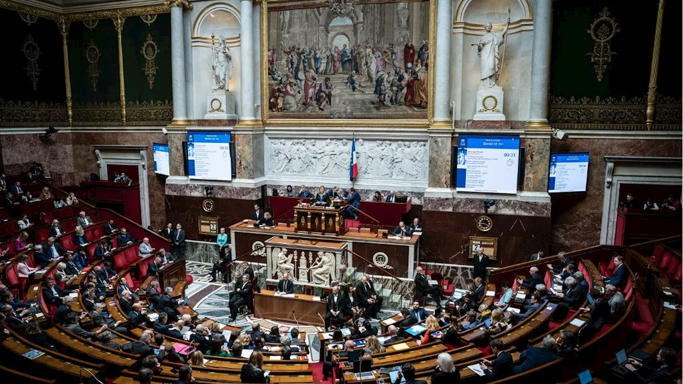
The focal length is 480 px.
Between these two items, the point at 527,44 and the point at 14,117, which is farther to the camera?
the point at 14,117

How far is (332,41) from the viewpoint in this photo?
17.2 meters

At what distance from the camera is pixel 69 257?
42.7ft

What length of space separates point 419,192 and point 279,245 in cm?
528

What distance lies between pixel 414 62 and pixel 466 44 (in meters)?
1.76

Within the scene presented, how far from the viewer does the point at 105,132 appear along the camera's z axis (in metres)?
20.5

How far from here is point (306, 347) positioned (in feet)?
31.1

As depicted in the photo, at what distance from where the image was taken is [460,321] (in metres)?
10.1

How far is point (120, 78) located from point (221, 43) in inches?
210

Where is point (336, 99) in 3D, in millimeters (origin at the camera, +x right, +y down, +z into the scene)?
(-164, -3340, 17375)

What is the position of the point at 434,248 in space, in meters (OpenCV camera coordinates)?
(3.00, 1.83, 15.56)

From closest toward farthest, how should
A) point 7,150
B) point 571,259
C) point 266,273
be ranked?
point 571,259
point 266,273
point 7,150

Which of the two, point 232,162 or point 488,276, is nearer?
point 488,276

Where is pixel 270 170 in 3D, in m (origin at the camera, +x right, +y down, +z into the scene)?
(-2.72, -0.82, 18.47)

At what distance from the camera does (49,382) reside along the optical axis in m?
6.20

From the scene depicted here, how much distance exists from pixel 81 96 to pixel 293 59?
9.98 metres

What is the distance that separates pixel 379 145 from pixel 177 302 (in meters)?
8.57

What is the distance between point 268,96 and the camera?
18.0m

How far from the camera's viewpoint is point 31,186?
18078 millimetres

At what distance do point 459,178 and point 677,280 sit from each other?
6.67 m

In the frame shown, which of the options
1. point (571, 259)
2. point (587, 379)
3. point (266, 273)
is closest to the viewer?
point (587, 379)

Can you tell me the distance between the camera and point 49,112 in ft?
66.4
